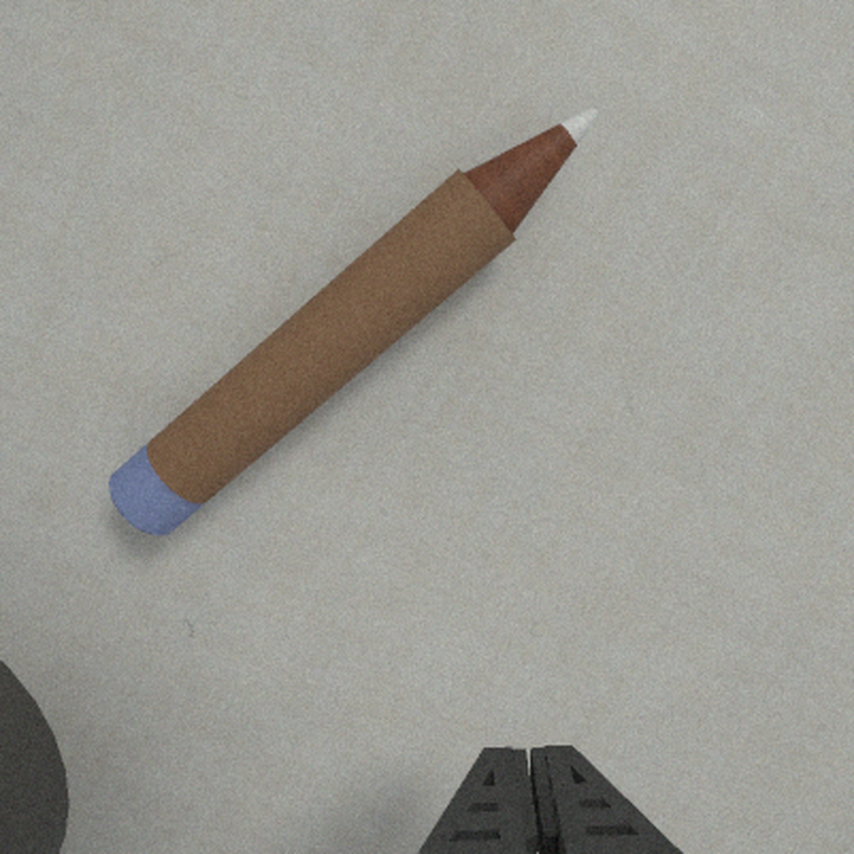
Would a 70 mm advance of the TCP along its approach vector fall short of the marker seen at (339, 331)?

No

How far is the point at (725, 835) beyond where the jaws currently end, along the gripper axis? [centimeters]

5.1 cm more.

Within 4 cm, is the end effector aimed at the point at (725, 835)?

No

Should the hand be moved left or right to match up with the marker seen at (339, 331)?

My answer: left.

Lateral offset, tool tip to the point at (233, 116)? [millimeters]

Approximately 51 mm to the left.

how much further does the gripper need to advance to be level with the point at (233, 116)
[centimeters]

Close to 5.1 cm.

